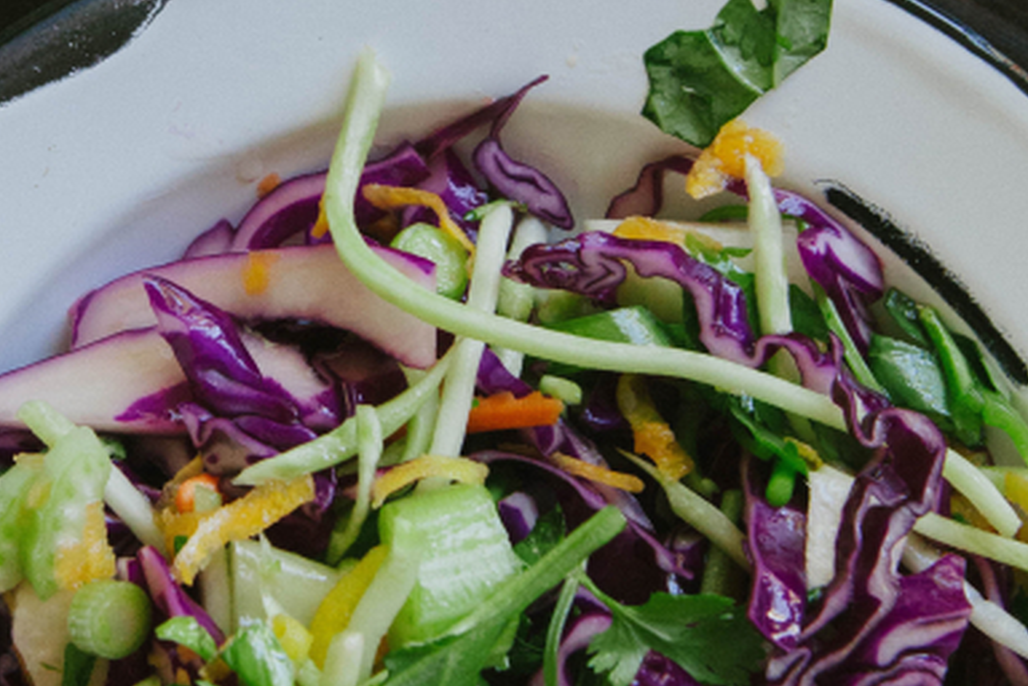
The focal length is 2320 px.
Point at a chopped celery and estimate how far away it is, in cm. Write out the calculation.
Location: (448, 556)
Endpoints: (429, 636), (461, 486)
Apparent size = sqrt((461 - 429)**2 + (636 - 486)**2) = 153 px
True size ~ 2.0 cm
Distance from the camera = focal length * true size / apparent size = 2320 * 2.0 / 153 = 30.3 cm
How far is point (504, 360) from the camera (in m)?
0.318
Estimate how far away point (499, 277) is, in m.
0.319
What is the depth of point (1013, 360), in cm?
32.4
